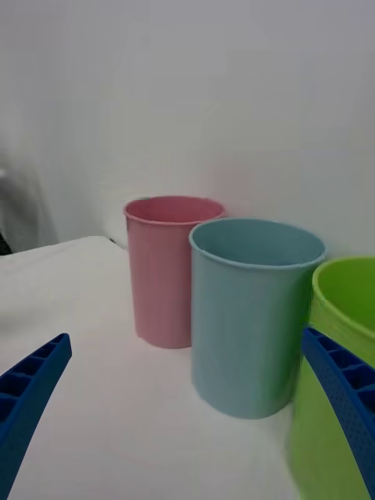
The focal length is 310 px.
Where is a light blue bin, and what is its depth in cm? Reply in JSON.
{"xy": [250, 301], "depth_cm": 32.0}
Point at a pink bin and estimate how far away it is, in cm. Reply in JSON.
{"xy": [159, 248], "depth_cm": 43.7}
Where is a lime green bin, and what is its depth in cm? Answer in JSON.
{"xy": [343, 302], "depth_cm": 33.3}
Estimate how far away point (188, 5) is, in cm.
48.9
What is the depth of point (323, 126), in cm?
37.4
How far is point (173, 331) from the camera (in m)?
0.50
